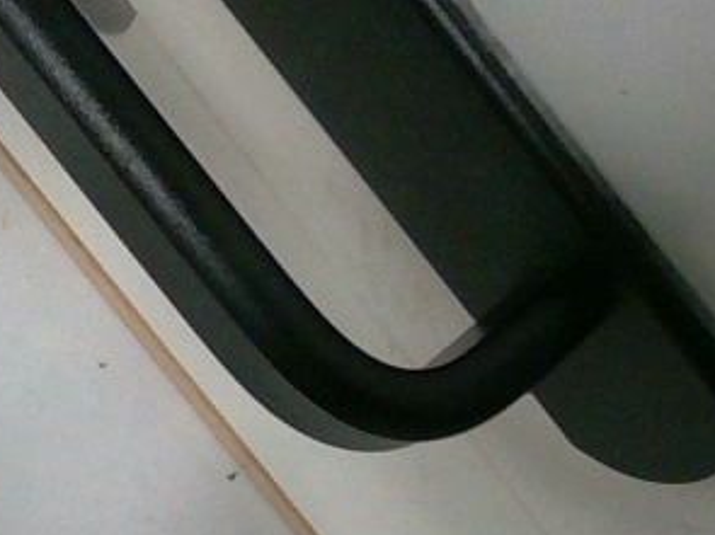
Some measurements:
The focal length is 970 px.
The distance between the lens and pixel 485,330 is 10 centimeters.
The picture puts pixel 619,490 at a depth of 12 centimeters.
Of the two, pixel 587,388 and pixel 253,110, the farther is pixel 253,110.
distance from pixel 253,110 to pixel 485,330 is roughly 5 centimeters
Out of pixel 536,209 and pixel 90,386, the one further from the camera is pixel 90,386.
